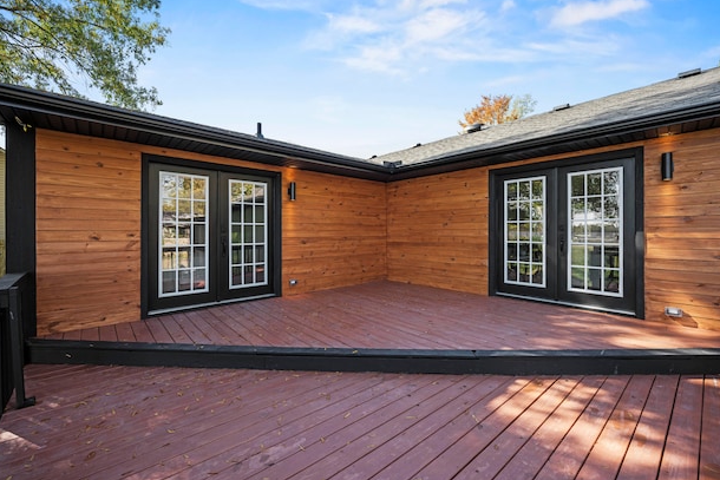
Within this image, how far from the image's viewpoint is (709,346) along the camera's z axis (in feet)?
9.19

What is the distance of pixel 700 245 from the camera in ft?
11.1

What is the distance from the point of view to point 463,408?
205 centimetres

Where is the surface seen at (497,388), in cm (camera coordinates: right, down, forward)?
(98, 106, 234)

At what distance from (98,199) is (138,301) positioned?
1.20 m

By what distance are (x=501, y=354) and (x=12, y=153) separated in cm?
471

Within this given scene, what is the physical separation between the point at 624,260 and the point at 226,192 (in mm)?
5131

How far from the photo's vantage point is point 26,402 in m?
2.12

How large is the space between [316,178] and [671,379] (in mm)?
4864

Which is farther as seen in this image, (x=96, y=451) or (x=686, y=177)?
(x=686, y=177)

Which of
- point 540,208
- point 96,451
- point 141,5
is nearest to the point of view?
point 96,451

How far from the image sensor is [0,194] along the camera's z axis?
32.5ft

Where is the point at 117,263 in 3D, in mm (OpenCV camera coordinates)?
(-2711, 266, 3724)

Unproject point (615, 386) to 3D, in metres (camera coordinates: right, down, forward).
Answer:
(1.84, 1.06, 2.37)

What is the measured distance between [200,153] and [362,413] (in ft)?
12.3

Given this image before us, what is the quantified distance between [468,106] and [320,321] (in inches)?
650

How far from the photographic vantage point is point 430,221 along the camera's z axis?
5.98m

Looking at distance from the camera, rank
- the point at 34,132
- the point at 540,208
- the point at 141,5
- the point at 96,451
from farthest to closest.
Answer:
the point at 141,5 → the point at 540,208 → the point at 34,132 → the point at 96,451

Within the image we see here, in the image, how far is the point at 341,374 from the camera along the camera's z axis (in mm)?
2620

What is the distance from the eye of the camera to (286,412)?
203 cm

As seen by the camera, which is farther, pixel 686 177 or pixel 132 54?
pixel 132 54

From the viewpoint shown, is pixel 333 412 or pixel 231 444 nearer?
pixel 231 444

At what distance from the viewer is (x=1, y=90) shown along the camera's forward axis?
2.56 m
